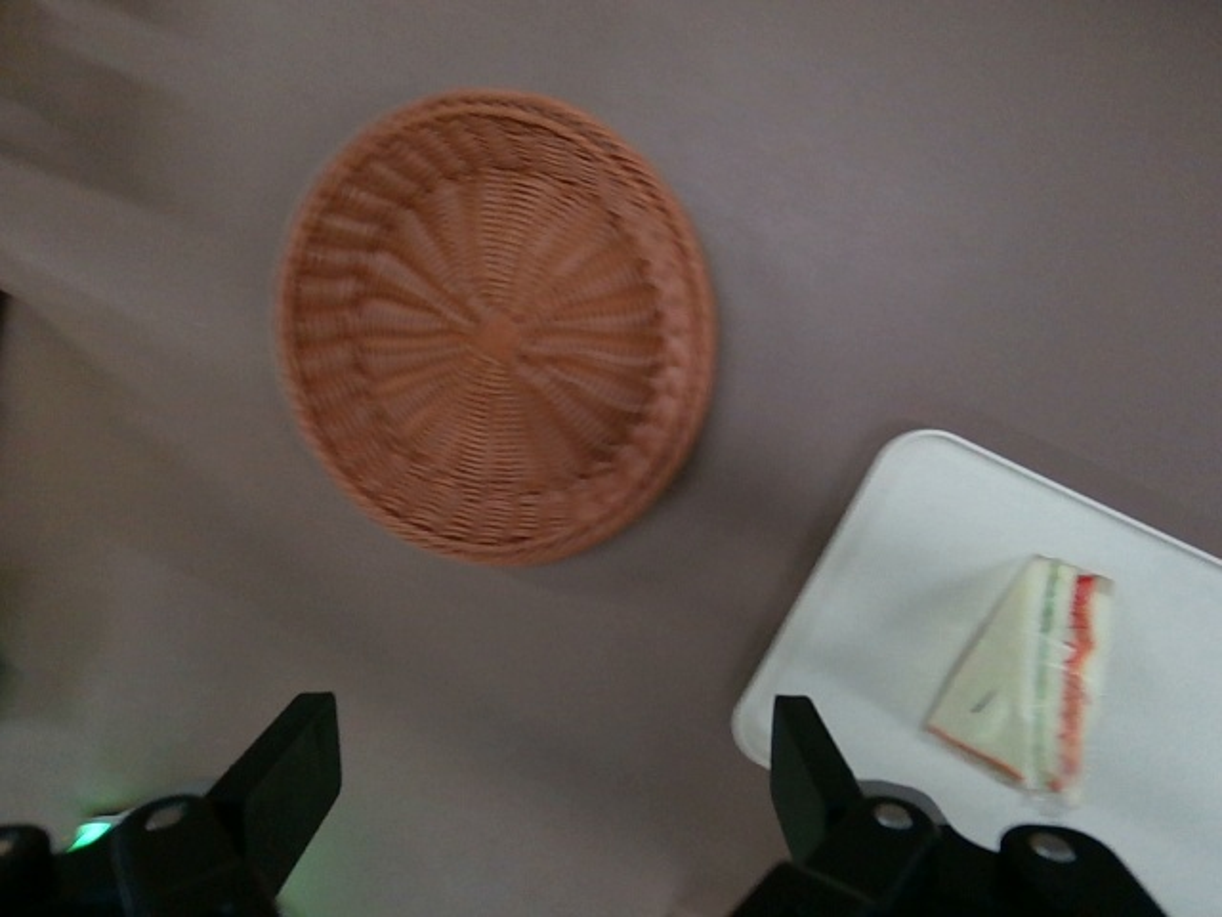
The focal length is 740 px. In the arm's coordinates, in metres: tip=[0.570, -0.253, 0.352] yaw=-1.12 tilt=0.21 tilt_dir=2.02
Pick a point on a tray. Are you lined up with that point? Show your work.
Tray: at (888, 612)
Spot straight below the gripper: (703, 460)
Error right in the image ≈ 0.125 m
Error up in the image ≈ -0.100 m
Image right, in the arm's axes = (cos(yaw), sin(yaw)) = (cos(-1.12), sin(-1.12)) = (0.436, -0.900)
Image up, in the arm's axes = (-sin(yaw), cos(yaw)) = (0.900, 0.436)
Move = error right × image right + error up × image up = 0.125 × (0.436, -0.900) + (-0.100) × (0.900, 0.436) = (-0.036, -0.156) m
New position = tip + move = (0.570, -0.253) + (-0.036, -0.156) = (0.534, -0.409) m
Length of the move = √((-0.036)² + (-0.156)²) = 0.160 m
Lined up (within 0.02 m)? 0.160 ≥ 0.02, so no
